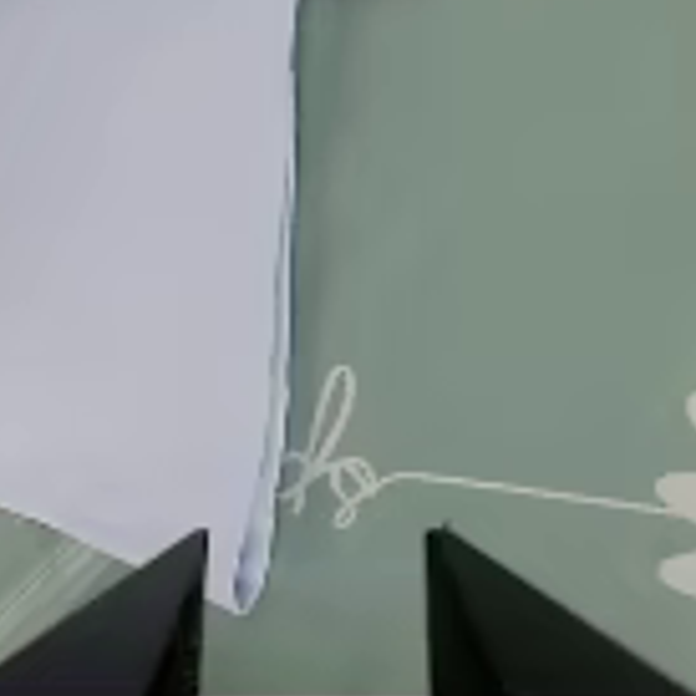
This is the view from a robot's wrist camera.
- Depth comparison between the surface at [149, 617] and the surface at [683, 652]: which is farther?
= surface at [683, 652]
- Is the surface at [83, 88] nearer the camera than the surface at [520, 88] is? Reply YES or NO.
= NO
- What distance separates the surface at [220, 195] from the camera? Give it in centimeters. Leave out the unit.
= 27.2
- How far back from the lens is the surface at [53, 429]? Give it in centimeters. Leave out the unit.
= 32.7
